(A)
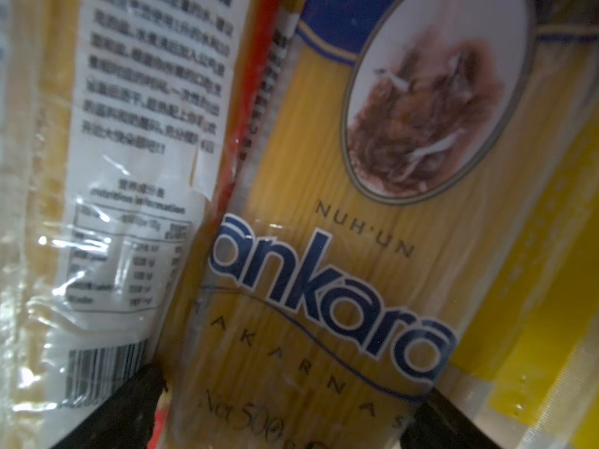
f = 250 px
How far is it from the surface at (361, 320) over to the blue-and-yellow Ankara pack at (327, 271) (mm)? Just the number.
16
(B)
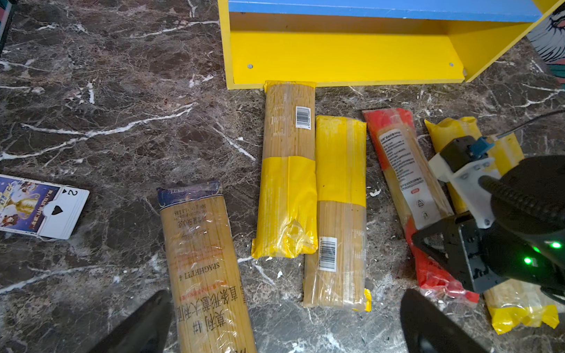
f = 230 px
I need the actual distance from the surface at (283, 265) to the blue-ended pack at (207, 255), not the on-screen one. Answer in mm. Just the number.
99
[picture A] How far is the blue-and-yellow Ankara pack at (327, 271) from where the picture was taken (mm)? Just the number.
73
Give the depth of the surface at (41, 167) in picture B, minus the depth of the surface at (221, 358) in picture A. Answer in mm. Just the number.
237
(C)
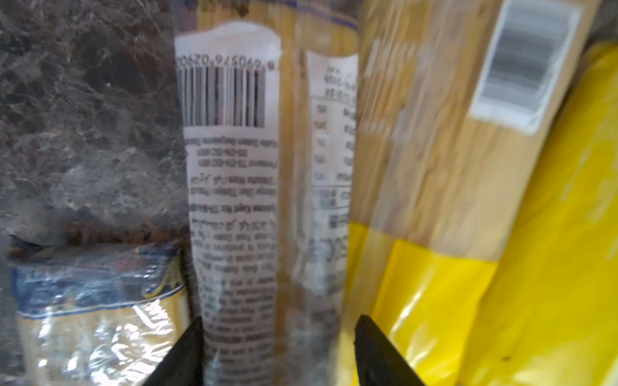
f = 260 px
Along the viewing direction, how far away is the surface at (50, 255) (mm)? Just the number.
110
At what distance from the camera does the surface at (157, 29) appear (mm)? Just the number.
116
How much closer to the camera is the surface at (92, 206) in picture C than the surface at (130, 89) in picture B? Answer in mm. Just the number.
242
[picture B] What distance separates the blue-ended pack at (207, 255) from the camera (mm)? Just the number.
278
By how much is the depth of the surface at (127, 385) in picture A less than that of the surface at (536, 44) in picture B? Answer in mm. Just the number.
557
